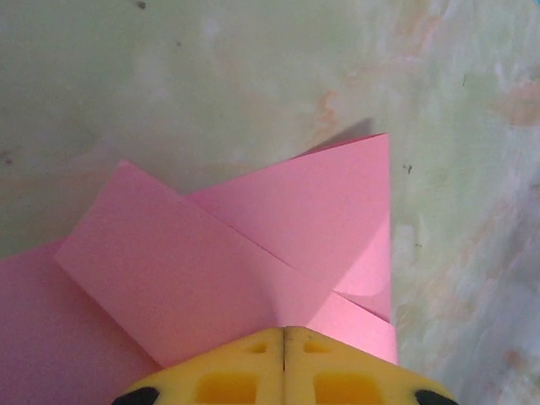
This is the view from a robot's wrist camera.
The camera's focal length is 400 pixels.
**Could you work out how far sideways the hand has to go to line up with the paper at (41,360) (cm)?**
left by 3.7

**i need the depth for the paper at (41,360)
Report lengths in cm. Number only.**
6.0

